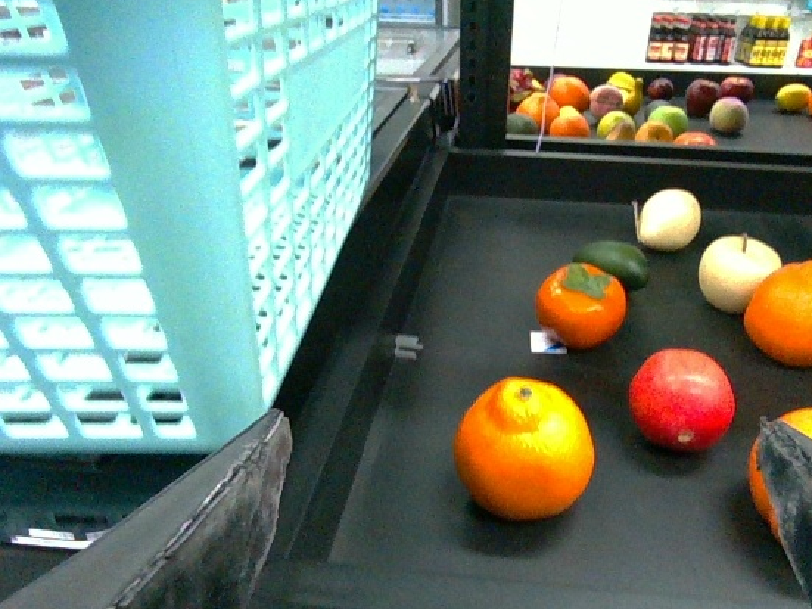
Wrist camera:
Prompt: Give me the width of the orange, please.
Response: Just about 10.0 cm.

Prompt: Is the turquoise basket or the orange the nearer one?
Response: The turquoise basket is nearer the lens.

